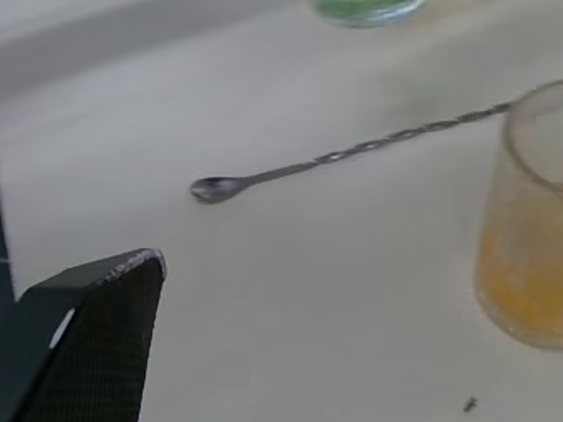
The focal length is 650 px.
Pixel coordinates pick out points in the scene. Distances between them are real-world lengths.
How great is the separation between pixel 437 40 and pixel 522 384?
0.804 feet

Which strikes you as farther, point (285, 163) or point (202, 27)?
point (202, 27)

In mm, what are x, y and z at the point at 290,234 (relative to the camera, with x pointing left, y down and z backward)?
(-5, 12, -327)

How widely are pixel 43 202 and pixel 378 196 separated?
18.0cm

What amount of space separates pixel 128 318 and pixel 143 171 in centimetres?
28.6

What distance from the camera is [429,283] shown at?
300mm

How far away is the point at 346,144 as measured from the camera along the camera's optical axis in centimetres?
36.5

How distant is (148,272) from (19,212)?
0.285 metres

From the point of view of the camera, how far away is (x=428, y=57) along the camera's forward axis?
1.354ft

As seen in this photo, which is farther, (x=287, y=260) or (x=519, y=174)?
(x=287, y=260)

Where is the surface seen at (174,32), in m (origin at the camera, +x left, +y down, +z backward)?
(0.073, -0.123, -0.454)

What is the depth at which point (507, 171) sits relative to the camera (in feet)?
0.759

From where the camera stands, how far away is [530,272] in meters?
0.248

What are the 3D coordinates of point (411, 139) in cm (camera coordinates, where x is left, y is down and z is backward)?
(-7.3, -4.0, -36.3)

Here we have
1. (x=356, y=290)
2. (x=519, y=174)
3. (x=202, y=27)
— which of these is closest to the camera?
(x=519, y=174)

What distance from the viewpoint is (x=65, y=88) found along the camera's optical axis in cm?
42.3

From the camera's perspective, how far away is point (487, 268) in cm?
27.4

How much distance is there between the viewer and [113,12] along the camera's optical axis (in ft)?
1.563

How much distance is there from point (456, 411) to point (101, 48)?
0.331 metres

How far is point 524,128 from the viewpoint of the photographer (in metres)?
0.248

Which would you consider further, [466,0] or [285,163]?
[466,0]

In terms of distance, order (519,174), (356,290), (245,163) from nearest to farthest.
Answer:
1. (519,174)
2. (356,290)
3. (245,163)

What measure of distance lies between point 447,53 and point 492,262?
0.628ft
